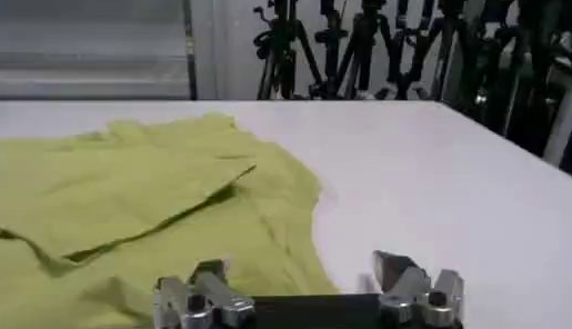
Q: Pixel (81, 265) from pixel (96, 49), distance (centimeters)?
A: About 128.7 centimetres.
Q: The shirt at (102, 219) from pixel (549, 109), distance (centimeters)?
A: About 127.0 centimetres.
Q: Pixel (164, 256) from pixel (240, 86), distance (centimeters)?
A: About 136.4 centimetres.
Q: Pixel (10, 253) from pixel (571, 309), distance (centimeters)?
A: About 34.9 centimetres.
